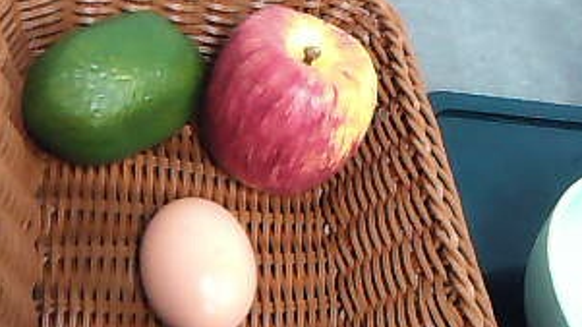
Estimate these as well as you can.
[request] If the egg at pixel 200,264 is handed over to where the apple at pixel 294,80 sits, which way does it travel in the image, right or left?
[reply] right
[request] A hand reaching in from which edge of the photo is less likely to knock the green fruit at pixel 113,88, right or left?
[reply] right
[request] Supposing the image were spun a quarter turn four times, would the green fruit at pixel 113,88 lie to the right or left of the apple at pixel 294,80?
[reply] left
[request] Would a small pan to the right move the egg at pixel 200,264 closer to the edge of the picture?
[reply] yes
